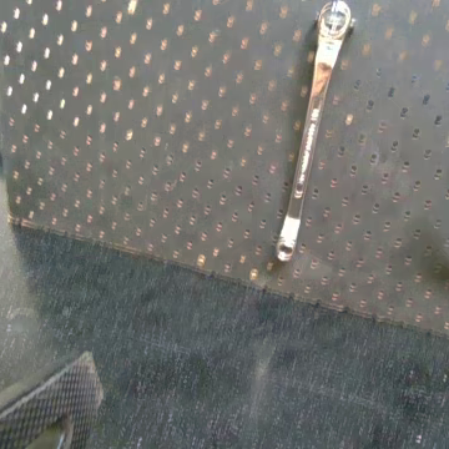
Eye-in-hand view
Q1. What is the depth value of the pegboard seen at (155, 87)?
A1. 33.3 cm

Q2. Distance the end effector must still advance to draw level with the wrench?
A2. 25.0 cm

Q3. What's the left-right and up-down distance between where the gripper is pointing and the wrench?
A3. right 2.0 cm and up 7.7 cm

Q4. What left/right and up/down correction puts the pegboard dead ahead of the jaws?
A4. left 12.4 cm and up 2.7 cm

